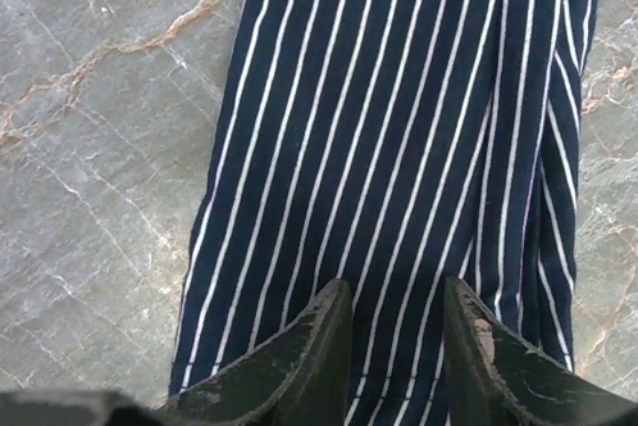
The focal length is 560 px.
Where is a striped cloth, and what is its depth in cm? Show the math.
Location: (392, 177)
Edge pixels: (204, 198), (574, 226)
Size in pixels = √((574 - 204)² + (226 - 198)²) = 371 px
True size ≈ 10.3 cm
Distance = focal length × true size / size in pixels = 560 × 10.3 / 371 = 15.5 cm
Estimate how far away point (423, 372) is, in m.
0.16
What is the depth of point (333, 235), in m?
0.15
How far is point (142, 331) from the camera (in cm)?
14.8
